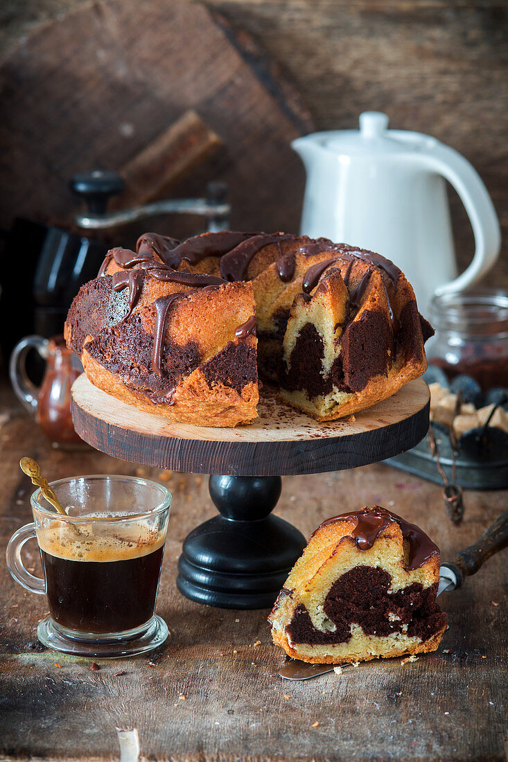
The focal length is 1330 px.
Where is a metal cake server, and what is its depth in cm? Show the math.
Position in the image: (445, 584)
Edges: (285, 677), (507, 531)
Apparent span = √((507 - 285)² + (677 - 531)²) = 266 px
Actual span ≈ 16.6 cm
Distance = focal length · actual span / apparent span = 1330 · 16.6 / 266 = 83.0 cm
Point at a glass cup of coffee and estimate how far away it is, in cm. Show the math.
Position in the image: (98, 564)
Edges: (96, 655), (99, 475)
Apparent span = √((99 - 96)² + (655 - 475)²) = 180 px
Actual span ≈ 10.5 cm
Distance = focal length · actual span / apparent span = 1330 · 10.5 / 180 = 77.6 cm
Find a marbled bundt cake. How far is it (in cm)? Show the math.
Position in the image: (220, 310)
Edges: (68, 322), (431, 328)
Apparent span = √((431 - 68)² + (328 - 322)²) = 363 px
Actual span ≈ 21.9 cm
Distance = focal length · actual span / apparent span = 1330 · 21.9 / 363 = 80.2 cm
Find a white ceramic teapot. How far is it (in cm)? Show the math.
Position in the image: (396, 201)
Edges: (297, 138), (493, 262)
Apparent span = √((493 - 297)² + (262 - 138)²) = 232 px
Actual span ≈ 19.0 cm
Distance = focal length · actual span / apparent span = 1330 · 19.0 / 232 = 108.9 cm
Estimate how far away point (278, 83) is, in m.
1.204
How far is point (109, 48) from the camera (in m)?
1.190
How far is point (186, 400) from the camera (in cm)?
76.6
